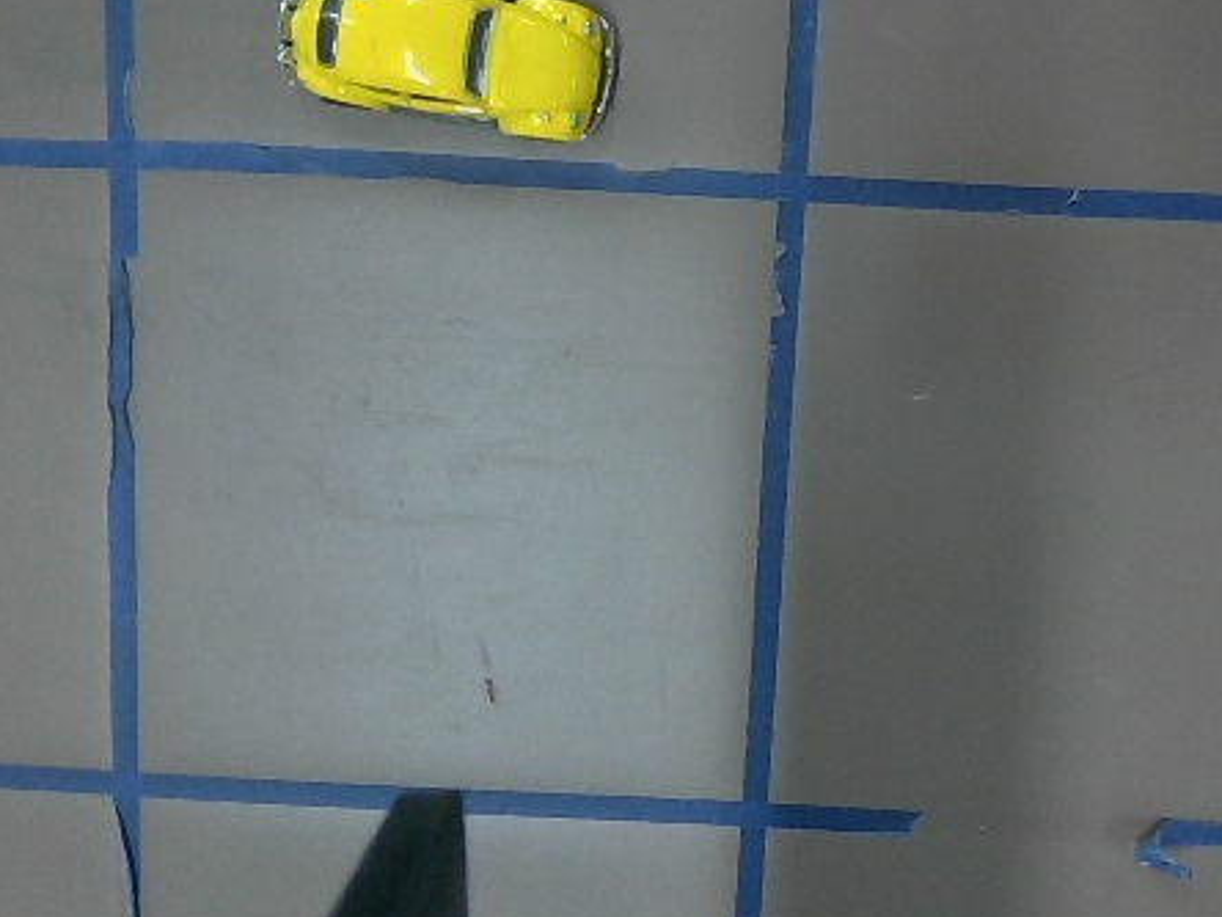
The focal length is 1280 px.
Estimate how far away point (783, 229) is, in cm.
46.2
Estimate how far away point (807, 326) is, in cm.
46.6
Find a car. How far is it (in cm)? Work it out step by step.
Position in the image: (372, 37)
Endpoints: (280, 24), (611, 79)
Size in the image = sqrt((611 - 280)^2 + (79 - 24)^2) = 336 px
True size ≈ 11.3 cm
Depth = focal length * true size / size in the image = 1280 * 11.3 / 336 = 43.0 cm
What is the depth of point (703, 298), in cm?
46.5
